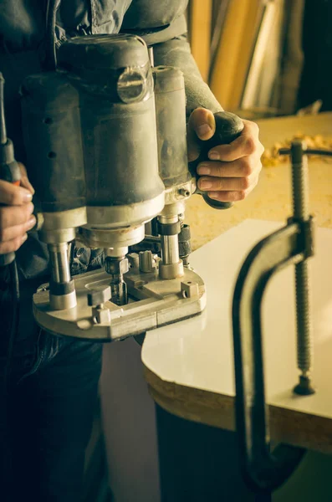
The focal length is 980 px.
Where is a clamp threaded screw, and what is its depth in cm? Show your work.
Location: (301, 274)
Edges: (298, 140), (306, 394)
Span in pixels = sqrt((306 - 298)^2 + (394 - 140)^2) = 254 px
Real span ≈ 22.6 cm
Depth = focal length * real span / span in pixels = 980 * 22.6 / 254 = 87.2 cm
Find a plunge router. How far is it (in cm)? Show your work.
Location: (114, 186)
Edges: (104, 35), (121, 336)
Span in pixels = sqrt((121 - 104)^2 + (336 - 35)^2) = 301 px
Real span ≈ 28.6 cm
Depth = focal length * real span / span in pixels = 980 * 28.6 / 301 = 93.1 cm
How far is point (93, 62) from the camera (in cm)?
88.5
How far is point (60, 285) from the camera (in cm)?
98.0
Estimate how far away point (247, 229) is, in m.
1.355
